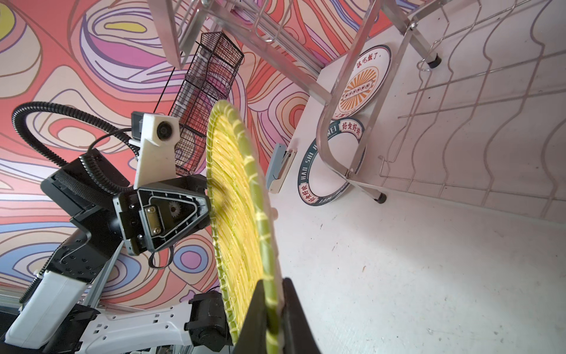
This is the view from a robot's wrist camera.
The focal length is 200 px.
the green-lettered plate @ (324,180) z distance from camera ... 45.0 centimetres.
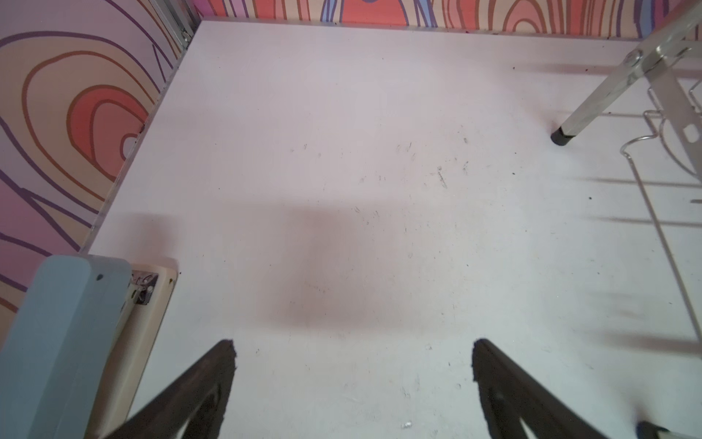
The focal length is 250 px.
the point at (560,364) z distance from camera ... 17.6 centimetres.
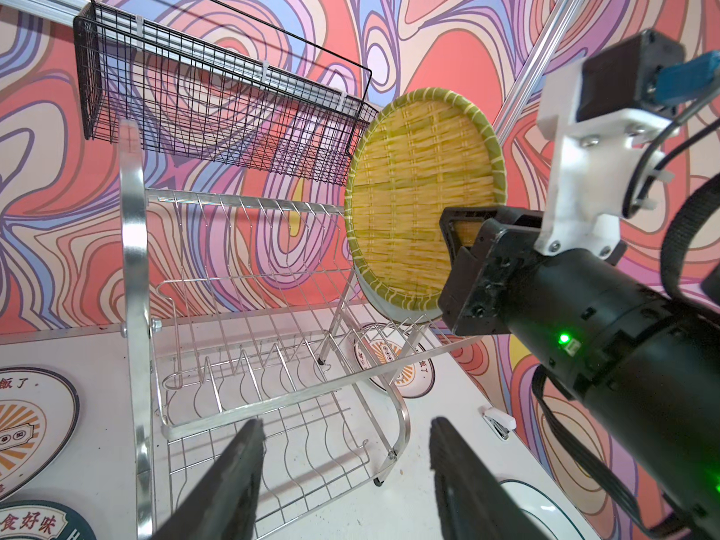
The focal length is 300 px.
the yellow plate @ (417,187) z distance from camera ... 28.2 centimetres.
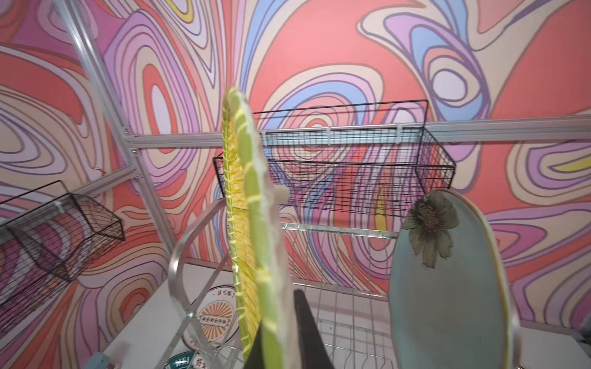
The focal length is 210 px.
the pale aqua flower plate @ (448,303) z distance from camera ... 19.2 centimetres.
